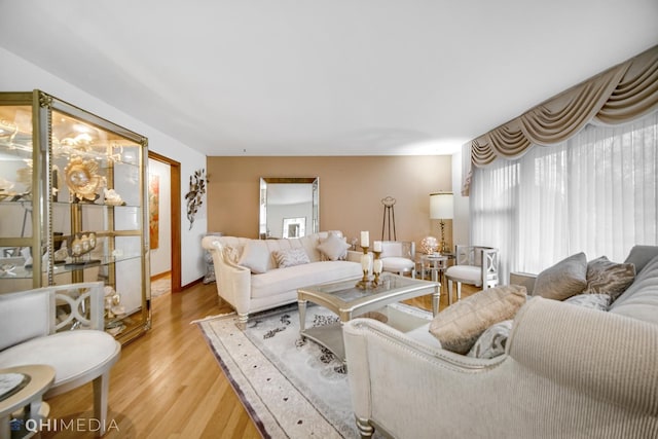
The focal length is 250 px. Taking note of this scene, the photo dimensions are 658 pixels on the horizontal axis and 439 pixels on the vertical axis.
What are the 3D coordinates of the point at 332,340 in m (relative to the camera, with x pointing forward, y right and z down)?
(2.05, 0.03, 0.98)

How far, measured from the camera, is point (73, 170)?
6.89 ft

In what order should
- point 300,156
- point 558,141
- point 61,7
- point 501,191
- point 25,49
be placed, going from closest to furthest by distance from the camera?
point 61,7 → point 25,49 → point 558,141 → point 501,191 → point 300,156

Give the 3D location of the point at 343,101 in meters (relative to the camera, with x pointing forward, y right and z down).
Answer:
(2.66, 0.16, -1.24)

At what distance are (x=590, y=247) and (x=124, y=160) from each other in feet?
15.0

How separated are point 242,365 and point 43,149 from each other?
2006 mm

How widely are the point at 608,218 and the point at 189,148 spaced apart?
5411mm

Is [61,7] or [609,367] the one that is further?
[61,7]

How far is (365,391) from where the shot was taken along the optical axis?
1.15 m

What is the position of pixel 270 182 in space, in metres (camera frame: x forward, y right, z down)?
(4.82, -1.10, -0.70)

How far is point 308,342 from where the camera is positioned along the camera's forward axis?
2.24 metres

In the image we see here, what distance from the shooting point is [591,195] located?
2438 millimetres

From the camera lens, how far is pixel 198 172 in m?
4.54

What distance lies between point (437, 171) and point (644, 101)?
3022 mm

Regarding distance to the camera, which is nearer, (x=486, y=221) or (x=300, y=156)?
(x=486, y=221)

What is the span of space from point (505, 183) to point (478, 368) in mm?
3589

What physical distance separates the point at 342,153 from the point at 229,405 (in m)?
4.14

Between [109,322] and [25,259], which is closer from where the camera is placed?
[25,259]

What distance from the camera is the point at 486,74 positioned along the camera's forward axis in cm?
217

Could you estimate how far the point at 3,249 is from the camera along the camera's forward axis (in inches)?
65.7

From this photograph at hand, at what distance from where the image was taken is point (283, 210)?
480cm

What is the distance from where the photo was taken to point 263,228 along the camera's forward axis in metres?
4.77

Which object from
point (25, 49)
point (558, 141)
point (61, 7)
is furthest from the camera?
point (558, 141)
